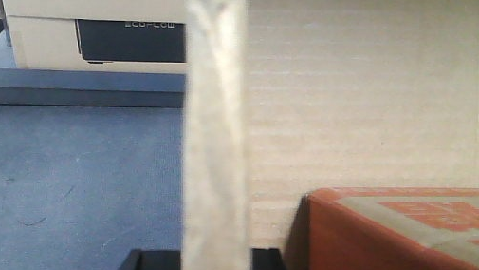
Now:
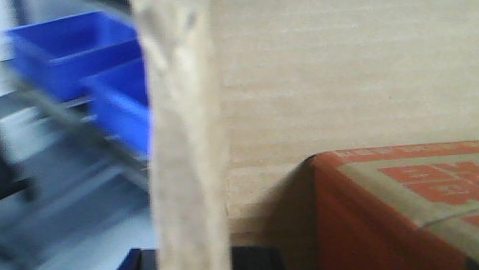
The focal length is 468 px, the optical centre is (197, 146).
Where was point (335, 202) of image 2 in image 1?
[335, 233]
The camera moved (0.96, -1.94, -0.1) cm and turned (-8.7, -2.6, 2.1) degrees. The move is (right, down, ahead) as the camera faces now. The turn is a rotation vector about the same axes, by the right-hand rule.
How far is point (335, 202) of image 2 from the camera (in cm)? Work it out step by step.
In image 1: (335, 233)
Lens distortion: small
With the camera's turn undone = (335, 233) rotated by (8.7, 2.6, -2.1) degrees = (358, 156)
Parallax in y = 156 − 202 = -46 px
Pixels from centre = 156 − 146 = 10 px
Depth = (focal length × move down − pixels from centre × move ahead) ÷ parallax = (468 × (-1.94) − 10 × (-0.1)) ÷ (-46) = (-907.92 − (-1)) ÷ (-46) = -906.92 ÷ (-46) = 19.7 cm
